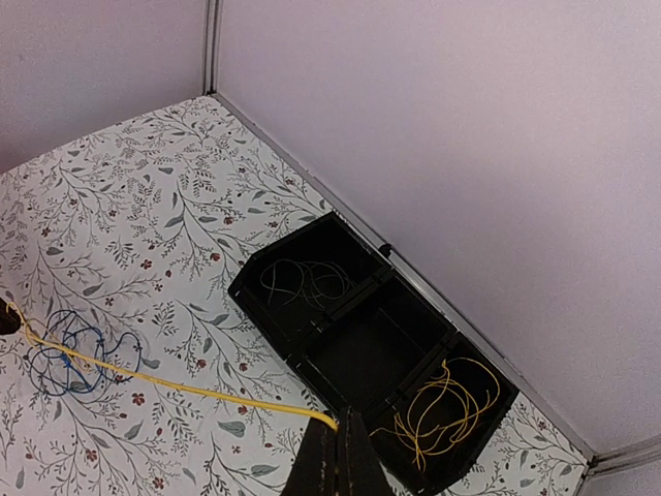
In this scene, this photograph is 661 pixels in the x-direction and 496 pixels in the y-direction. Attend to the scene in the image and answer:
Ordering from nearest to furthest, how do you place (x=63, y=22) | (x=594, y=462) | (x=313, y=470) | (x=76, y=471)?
(x=313, y=470) < (x=76, y=471) < (x=594, y=462) < (x=63, y=22)

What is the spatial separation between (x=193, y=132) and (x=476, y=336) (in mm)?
669

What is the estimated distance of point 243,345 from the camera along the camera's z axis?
432mm

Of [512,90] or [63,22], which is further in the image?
[63,22]

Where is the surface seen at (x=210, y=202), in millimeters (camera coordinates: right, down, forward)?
(-205, -74, 568)

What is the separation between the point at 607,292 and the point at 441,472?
30.1cm

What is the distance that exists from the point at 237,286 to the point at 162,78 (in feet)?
1.970

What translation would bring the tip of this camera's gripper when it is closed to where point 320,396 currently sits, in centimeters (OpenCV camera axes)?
(-1.4, 12.2, 29.0)

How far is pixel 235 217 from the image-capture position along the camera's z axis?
0.560 m

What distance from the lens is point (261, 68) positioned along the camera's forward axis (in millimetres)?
653

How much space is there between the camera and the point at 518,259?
1.424ft

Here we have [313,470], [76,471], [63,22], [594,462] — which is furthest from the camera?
[63,22]

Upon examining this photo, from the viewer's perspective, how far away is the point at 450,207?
0.487 meters

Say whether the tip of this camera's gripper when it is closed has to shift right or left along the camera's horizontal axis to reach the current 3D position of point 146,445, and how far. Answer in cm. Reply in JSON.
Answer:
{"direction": "left", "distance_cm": 21.5}

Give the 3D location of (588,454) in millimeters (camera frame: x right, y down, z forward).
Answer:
(450, 366, 428)

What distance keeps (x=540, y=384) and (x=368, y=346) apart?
311 mm

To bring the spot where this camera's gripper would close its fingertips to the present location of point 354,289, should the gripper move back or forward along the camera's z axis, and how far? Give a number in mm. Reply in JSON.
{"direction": "forward", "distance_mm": 338}

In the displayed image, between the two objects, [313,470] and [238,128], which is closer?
[313,470]

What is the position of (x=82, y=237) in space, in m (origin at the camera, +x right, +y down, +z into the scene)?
(-0.397, -0.013, 0.463)

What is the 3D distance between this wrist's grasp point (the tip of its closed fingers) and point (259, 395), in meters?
0.342

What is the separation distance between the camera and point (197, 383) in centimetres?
38.5

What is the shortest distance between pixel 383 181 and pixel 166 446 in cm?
49.0

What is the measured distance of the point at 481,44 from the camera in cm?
34.1

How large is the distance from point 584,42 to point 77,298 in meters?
0.695

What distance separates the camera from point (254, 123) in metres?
0.760

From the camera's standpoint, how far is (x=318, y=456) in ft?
0.228

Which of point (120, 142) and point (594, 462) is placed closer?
point (594, 462)
